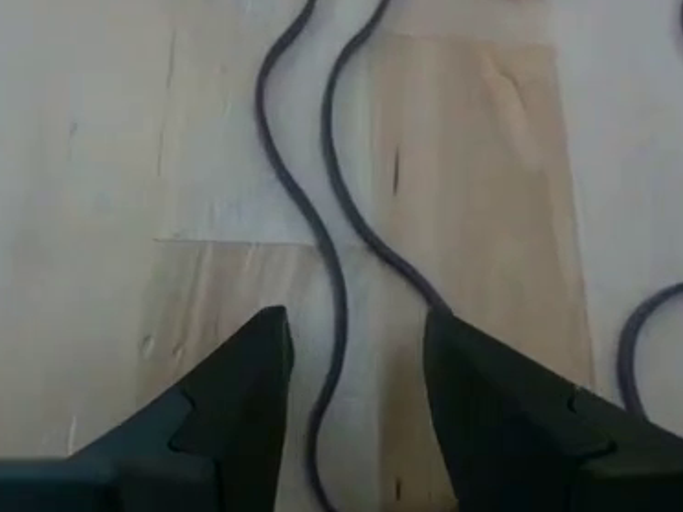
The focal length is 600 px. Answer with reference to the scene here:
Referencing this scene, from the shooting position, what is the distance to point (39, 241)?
0.344ft

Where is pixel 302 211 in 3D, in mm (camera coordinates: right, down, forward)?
(-8, -9, 116)

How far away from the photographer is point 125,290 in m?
0.11

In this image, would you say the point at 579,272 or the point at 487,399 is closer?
the point at 487,399

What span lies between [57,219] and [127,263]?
0.01 meters

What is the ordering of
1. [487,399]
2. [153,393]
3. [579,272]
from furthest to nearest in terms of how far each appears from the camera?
1. [579,272]
2. [153,393]
3. [487,399]

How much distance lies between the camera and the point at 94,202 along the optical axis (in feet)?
0.35

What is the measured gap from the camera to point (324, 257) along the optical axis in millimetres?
114

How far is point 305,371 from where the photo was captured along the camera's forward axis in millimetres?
109

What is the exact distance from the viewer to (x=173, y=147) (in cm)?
11.3

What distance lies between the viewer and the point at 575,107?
13.3 centimetres

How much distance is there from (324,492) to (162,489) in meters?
0.07

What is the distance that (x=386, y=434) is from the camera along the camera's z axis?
11.0 centimetres

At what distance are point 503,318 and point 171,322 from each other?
0.06 meters

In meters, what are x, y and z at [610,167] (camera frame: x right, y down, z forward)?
(0.058, -0.019, 0.131)

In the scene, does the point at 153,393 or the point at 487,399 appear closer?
the point at 487,399

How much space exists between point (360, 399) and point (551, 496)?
0.160 ft
